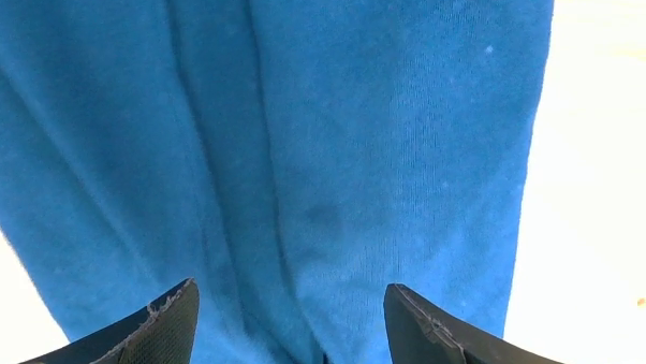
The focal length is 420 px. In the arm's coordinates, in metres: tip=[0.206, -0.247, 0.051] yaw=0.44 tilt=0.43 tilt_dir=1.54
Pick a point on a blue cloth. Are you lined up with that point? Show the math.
Blue cloth: at (298, 146)
Spot straight below the gripper: (278, 243)
Error right in the image ≈ 0.009 m
Error up in the image ≈ 0.042 m
Image right, in the arm's axes = (cos(yaw), sin(yaw)) = (cos(0.44), sin(0.44)) = (0.905, 0.426)
Image up, in the arm's axes = (-sin(yaw), cos(yaw)) = (-0.426, 0.905)
Move = error right × image right + error up × image up = 0.009 × (0.905, 0.426) + 0.042 × (-0.426, 0.905) = (-0.010, 0.042) m
Goal = tip + move = (0.206, -0.247) + (-0.010, 0.042) = (0.196, -0.205) m
Distance to move = √((-0.010)² + 0.042²) = 0.043 m
Lined up (within 0.02 m)? 0.043 ≥ 0.02, so no
